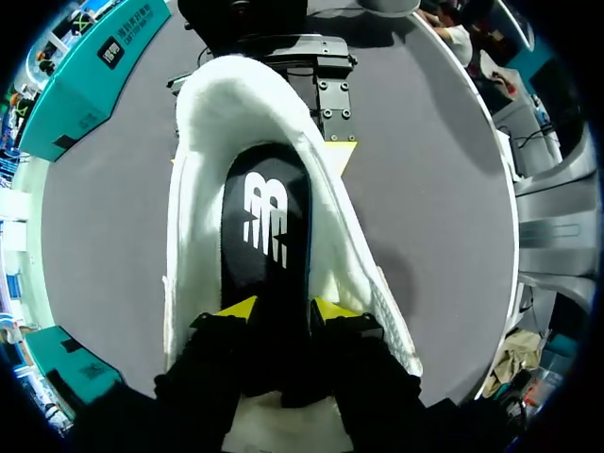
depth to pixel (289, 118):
2.7 in
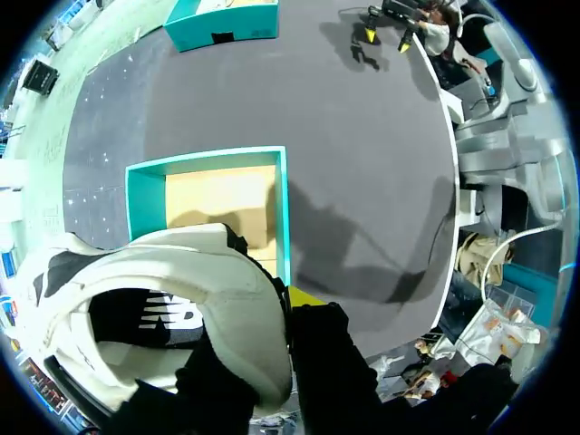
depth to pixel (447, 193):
18.3 in
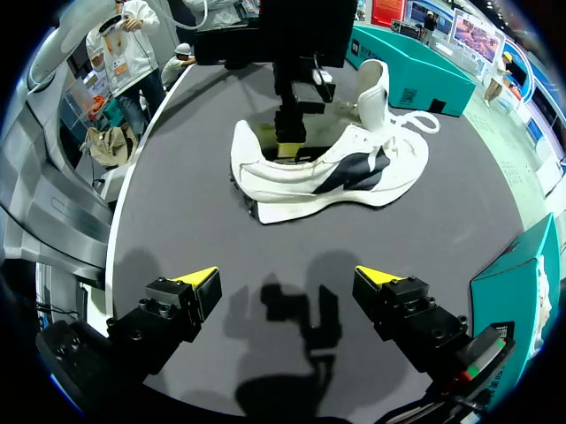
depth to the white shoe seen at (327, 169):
7.0 in
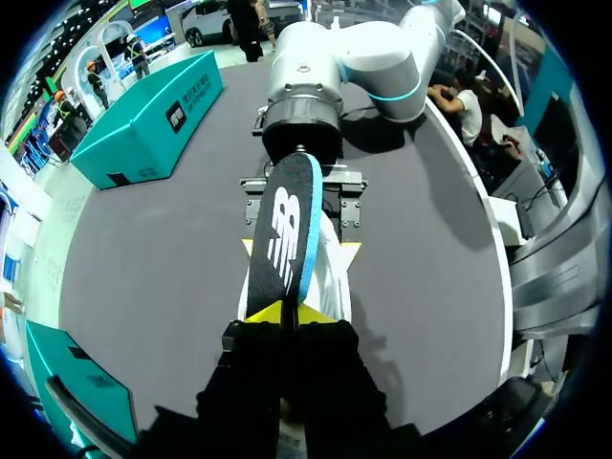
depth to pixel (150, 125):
9.4 in
